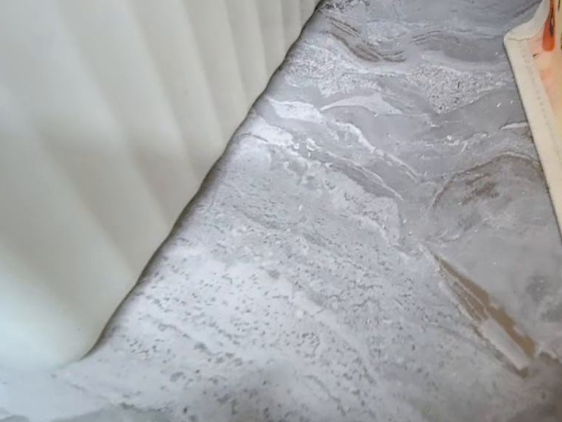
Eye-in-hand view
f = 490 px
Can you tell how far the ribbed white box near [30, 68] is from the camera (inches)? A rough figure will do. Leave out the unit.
5
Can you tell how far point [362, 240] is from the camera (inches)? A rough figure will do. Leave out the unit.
7
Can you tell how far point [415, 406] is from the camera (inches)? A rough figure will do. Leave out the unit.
6
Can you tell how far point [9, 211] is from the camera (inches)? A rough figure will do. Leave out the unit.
5
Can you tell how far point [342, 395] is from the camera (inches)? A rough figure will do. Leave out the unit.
6
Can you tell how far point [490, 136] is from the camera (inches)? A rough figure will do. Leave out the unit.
8
